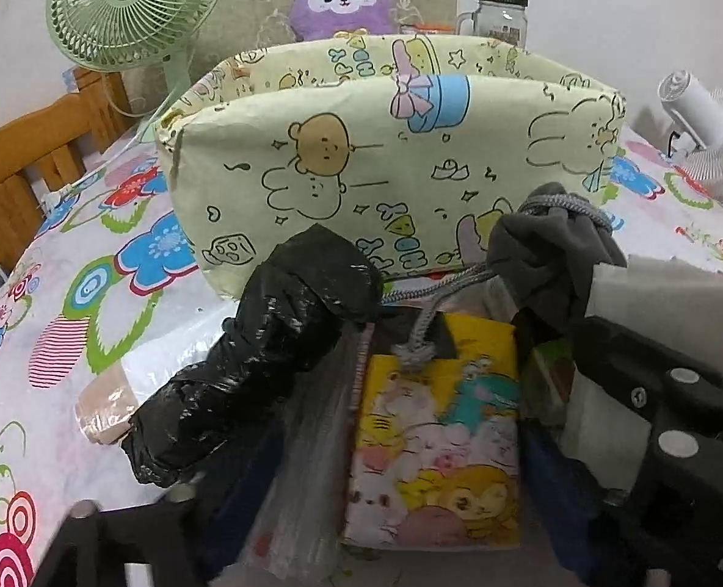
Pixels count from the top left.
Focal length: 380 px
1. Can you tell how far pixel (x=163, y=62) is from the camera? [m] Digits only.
0.379
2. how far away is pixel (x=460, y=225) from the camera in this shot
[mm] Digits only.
158
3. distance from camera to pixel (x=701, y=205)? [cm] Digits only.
23.3
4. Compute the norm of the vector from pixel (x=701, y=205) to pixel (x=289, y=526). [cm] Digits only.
39.5
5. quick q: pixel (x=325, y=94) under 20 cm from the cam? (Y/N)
Y.
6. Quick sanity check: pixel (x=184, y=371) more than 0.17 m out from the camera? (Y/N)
N.
